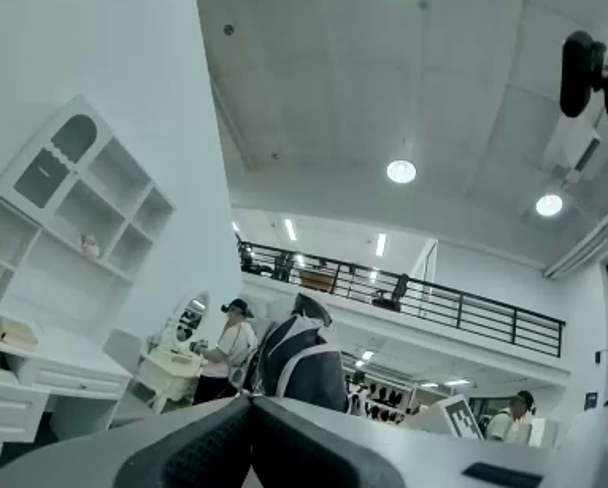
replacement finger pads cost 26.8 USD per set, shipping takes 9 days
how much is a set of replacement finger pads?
A set of replacement finger pads costs 26.8 USD.

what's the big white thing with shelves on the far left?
It's a white desk with a shelving hutch above it.

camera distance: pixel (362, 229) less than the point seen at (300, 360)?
no

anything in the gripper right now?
nothing that I can see

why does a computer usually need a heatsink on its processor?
It carries heat away from the processor so it doesn't overheat.

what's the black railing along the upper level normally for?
stopping people from falling off

